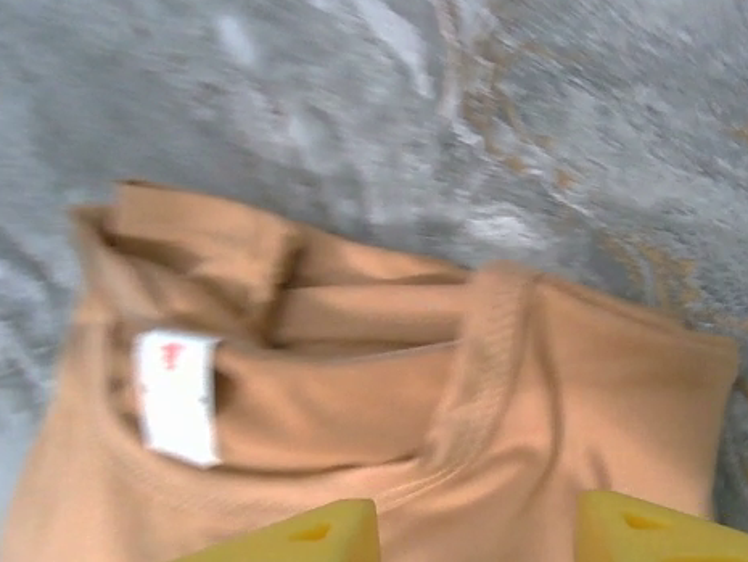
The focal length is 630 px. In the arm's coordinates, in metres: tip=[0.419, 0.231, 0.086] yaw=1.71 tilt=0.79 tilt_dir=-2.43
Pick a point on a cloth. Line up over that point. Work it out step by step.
Cloth: pixel (431, 388)
Where the gripper would land: (586, 486)
Gap right in the image ~ -0.034 m
Gap up in the image ~ 0.022 m
Image right, in the arm's axes = (cos(yaw), sin(yaw)) = (cos(1.71), sin(1.71)) = (-0.139, 0.990)
Image up, in the arm's axes = (-sin(yaw), cos(yaw)) = (-0.990, -0.139)
Move = gap right * image right + gap up * image up = -0.034 * (-0.139, 0.990) + 0.022 * (-0.990, -0.139) = (-0.017, -0.037) m
Target = tip + move = (0.419, 0.231) + (-0.017, -0.037) = (0.402, 0.194) m
Length of the move = sqrt((-0.017)**2 + (-0.037)**2) = 0.041 m
Lined up before the move (within 0.02 m)? 0.041 >= 0.02, so no
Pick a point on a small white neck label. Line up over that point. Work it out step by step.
Small white neck label: pixel (171, 358)
Where the gripper would land: (586, 486)
Gap right in the image ~ -0.105 m
Gap up in the image ~ 0.032 m
Image right, in the arm's axes = (cos(yaw), sin(yaw)) = (cos(1.71), sin(1.71)) = (-0.139, 0.990)
Image up, in the arm's axes = (-sin(yaw), cos(yaw)) = (-0.990, -0.139)
Move = gap right * image right + gap up * image up = -0.105 * (-0.139, 0.990) + 0.032 * (-0.990, -0.139) = (-0.017, -0.108) m
Target = tip + move = (0.419, 0.231) + (-0.017, -0.108) = (0.402, 0.123) m
Length of the move = sqrt((-0.017)**2 + (-0.108)**2) = 0.109 m
Lined up before the move (within 0.02 m)? 0.109 >= 0.02, so no
